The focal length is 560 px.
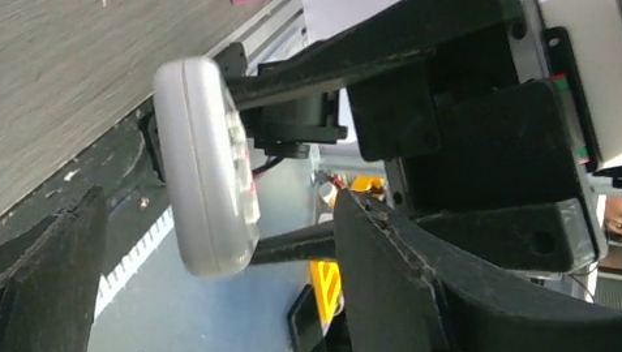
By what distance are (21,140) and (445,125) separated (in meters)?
0.290

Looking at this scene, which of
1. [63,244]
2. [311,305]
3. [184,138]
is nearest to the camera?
[63,244]

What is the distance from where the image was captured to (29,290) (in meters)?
0.086

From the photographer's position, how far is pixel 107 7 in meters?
0.430

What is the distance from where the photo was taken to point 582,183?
188 mm

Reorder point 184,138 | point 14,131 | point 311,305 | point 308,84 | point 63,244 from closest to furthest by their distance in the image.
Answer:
1. point 63,244
2. point 184,138
3. point 308,84
4. point 14,131
5. point 311,305

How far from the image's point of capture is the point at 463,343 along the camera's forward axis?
0.076 meters

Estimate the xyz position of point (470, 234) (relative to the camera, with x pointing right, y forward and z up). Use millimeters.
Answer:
(52, 198, -19)

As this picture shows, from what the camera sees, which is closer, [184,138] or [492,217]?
[184,138]

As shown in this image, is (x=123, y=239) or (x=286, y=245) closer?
(x=286, y=245)

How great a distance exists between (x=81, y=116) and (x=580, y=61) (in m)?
0.347

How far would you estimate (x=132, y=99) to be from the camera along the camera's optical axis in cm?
47.2

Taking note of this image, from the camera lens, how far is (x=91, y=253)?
0.126 m

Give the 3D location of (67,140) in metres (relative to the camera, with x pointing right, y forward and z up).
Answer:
(-0.183, 0.404, 0.026)

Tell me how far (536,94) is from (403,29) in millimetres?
47

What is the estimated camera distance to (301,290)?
88.5 cm

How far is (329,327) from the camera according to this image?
0.971 metres

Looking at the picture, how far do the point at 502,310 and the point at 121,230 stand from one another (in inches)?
17.36

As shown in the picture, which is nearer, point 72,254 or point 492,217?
point 72,254

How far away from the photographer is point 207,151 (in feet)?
0.483

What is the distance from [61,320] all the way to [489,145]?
0.490 ft

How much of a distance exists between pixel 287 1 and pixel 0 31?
481 millimetres

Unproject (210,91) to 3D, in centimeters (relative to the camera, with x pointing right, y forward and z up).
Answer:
(-2.7, 14.8, 2.3)
